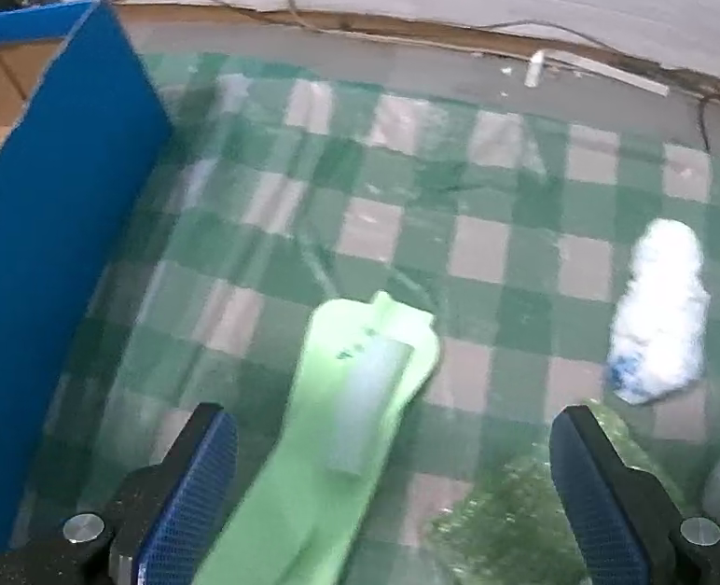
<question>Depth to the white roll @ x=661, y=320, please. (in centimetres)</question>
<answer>about 24 centimetres</answer>
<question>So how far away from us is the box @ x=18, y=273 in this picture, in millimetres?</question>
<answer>about 241 millimetres</answer>
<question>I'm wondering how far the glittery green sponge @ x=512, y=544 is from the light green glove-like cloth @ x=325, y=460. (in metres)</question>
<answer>about 0.09 metres</answer>
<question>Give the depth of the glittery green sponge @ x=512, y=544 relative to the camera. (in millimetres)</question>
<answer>about 233 millimetres</answer>
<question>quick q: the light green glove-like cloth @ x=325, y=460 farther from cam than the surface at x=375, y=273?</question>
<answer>no</answer>
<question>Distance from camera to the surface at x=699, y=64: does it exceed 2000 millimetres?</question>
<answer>no</answer>
